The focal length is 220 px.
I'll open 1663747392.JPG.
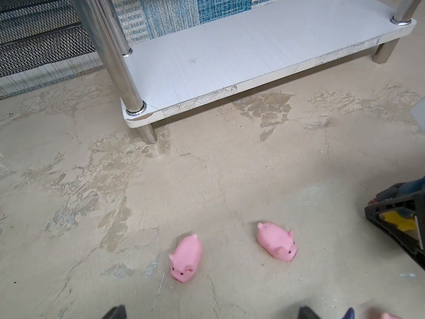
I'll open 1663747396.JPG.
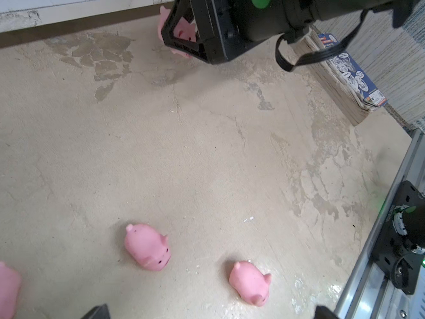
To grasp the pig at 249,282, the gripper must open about 44 millimetres.
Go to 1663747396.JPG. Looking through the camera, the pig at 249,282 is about 216 millimetres away.
